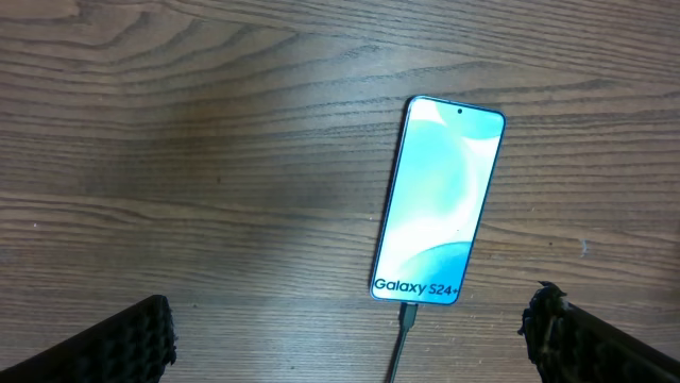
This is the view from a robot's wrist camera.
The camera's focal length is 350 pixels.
> What's the remaining forward stroke to the phone located at (438, 202)?
a. 10.0 centimetres
b. 15.9 centimetres
b
> The phone located at (438, 202) is on the left or the right of the end effector?
a. right
b. left
a
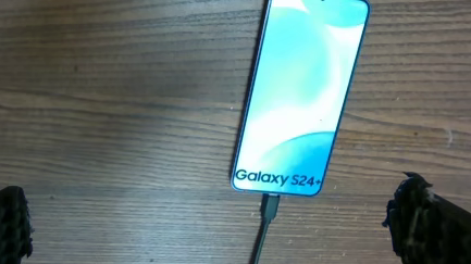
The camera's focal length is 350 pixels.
> What's the remaining forward stroke to the charger located at (265, 222)?
a. 9.0 centimetres
b. 32.4 centimetres
c. 21.1 centimetres
d. 13.7 centimetres
d
> The charger located at (265, 222) is on the left or the right of the end effector?
a. right
b. left
a
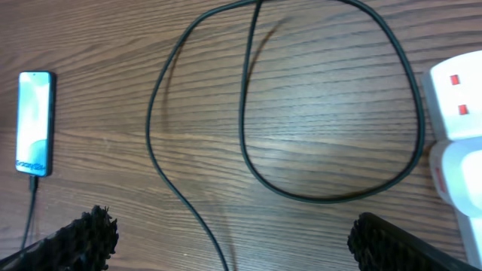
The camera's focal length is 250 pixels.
> What's the remaining forward stroke to the socket located at (456, 89)?
a. 17.0 centimetres
b. 10.1 centimetres
b
> The socket located at (456, 89) is on the left or the right of the end effector?
a. right
b. left
a
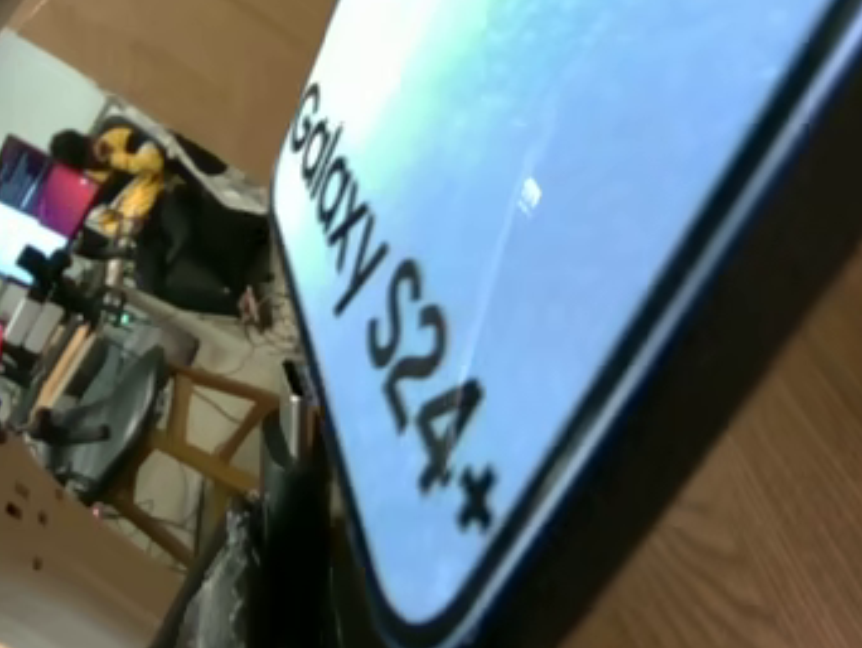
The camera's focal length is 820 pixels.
> The phone located at (578, 180) is on the left or the right of the end effector?
a. right
b. left
a
